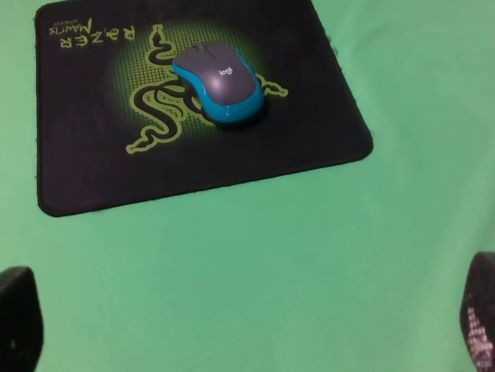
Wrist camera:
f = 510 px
Give the along-axis distance from the fingertip plane to the mouse. [cm] Round it. Answer in JSON. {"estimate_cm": 31}
